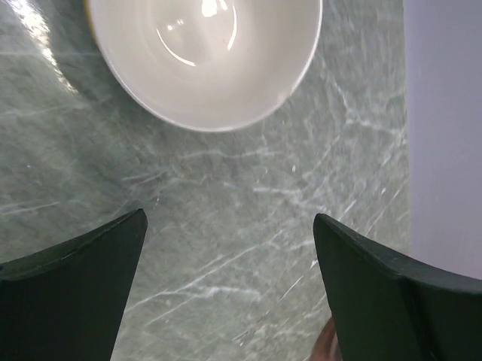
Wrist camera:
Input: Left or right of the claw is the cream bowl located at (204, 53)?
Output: left
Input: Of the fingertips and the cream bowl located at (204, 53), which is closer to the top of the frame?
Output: the cream bowl located at (204, 53)
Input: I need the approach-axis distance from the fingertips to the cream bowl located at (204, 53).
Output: 11.0 cm
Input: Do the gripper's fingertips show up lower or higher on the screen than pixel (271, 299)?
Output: higher
